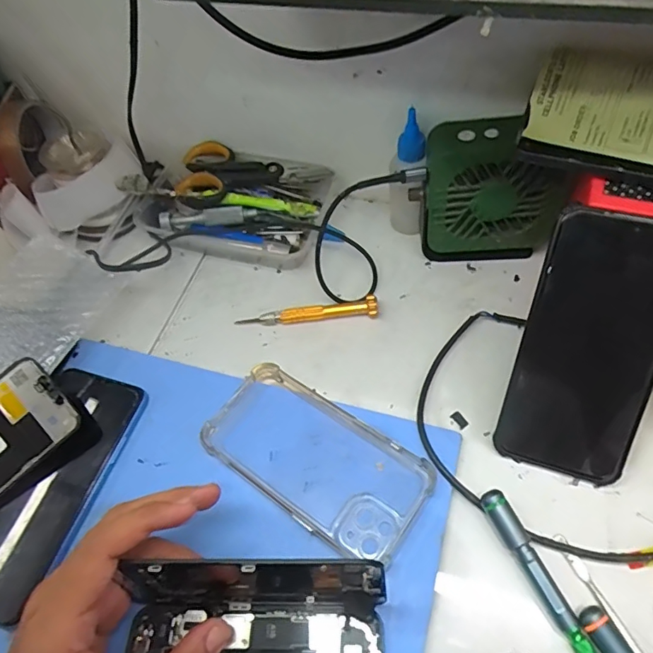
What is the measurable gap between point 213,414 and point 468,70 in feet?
1.013

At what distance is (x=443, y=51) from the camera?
35.8 cm

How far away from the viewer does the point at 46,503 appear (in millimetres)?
346

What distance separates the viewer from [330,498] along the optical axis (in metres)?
0.321

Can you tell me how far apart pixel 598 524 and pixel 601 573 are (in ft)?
0.094

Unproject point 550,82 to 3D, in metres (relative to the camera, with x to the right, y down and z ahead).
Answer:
(0.141, -0.154, 0.315)

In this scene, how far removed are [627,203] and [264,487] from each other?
28.3 cm

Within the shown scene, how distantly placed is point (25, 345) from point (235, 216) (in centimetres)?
19.2

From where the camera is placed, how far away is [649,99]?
0.295m

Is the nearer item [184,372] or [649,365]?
[649,365]

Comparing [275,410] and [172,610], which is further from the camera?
[275,410]

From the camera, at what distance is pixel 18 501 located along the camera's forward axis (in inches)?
13.38

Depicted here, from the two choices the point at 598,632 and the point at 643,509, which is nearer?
the point at 598,632

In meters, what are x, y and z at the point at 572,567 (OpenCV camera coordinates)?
(0.144, 0.141, 0.293)

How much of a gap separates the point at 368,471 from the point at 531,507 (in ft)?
0.341

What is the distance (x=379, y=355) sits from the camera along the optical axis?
0.384 metres

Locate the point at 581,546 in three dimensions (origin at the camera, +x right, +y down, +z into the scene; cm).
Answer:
(15.3, 13.2, 30.1)

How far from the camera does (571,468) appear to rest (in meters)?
0.317

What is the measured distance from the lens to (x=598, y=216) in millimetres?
289

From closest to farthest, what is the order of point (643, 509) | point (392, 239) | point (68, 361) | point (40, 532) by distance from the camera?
point (643, 509)
point (40, 532)
point (68, 361)
point (392, 239)

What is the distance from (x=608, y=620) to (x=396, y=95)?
1.209 feet

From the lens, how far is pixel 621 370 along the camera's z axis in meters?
0.300

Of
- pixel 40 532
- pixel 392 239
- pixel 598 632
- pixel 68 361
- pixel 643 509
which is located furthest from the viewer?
pixel 392 239
